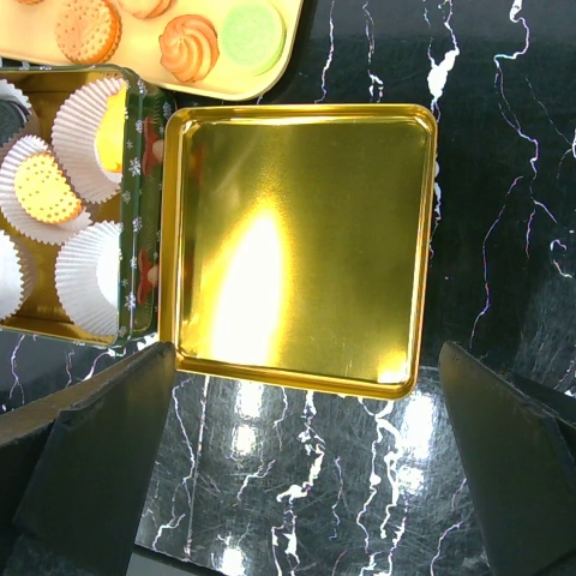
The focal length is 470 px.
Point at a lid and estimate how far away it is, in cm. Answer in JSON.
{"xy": [297, 207], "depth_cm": 30.2}
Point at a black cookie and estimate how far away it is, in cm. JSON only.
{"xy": [0, 119], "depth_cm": 33.5}
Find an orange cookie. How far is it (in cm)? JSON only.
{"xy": [88, 27], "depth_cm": 31.6}
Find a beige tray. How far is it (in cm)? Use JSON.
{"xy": [9, 29], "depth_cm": 34.5}
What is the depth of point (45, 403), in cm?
9.3
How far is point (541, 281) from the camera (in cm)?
27.0
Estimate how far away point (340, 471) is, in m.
0.313
